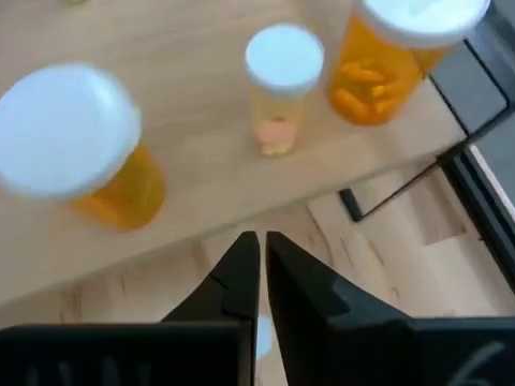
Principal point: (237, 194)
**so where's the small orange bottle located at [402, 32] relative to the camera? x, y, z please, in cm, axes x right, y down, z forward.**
(5.6, -5.3, 11.6)

